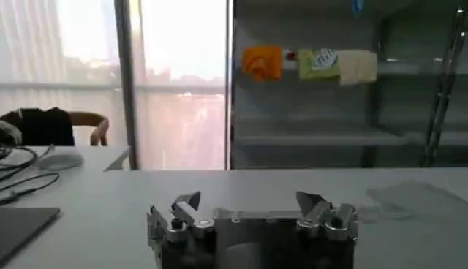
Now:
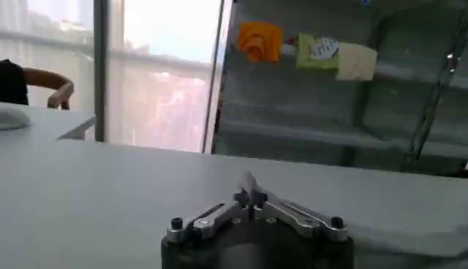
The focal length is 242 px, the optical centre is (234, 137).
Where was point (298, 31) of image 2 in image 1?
[298, 45]
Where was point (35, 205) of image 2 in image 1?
[98, 221]
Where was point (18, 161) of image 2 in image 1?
[81, 191]
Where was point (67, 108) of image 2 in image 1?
[106, 144]
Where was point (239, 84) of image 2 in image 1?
[251, 100]
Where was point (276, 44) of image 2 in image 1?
[277, 63]
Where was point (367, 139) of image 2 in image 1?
[381, 138]
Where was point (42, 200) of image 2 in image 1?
[102, 217]
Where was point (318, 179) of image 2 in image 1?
[316, 182]
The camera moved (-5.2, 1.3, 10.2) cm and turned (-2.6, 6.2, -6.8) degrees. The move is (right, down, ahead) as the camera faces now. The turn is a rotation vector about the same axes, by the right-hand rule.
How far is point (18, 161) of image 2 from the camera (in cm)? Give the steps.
Same point in image 1: (81, 191)
Lens distortion: small
Without the rotation = (81, 191) rotated by (2.6, -6.2, 6.8) degrees = (38, 162)
Disparity in x = 38 − 18 = 20 px
Pixels from centre = 38 − 234 = -196 px
Depth = (focal length × move right − pixels from centre × move ahead) / disparity = (242 × (-5.2) − (-196) × 10.2) / 20 = (-1258.4 − (-1999.2)) / 20 = 740.8 / 20 = 37.0 cm
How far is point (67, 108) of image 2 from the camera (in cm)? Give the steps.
Same point in image 1: (106, 144)
Lens distortion: small
Without the rotation = (106, 144) rotated by (2.6, -6.2, 6.8) degrees = (71, 115)
Disparity in y = 115 − 108 = 7 px, too small to triangulate
Depth ≈ 120.8 cm
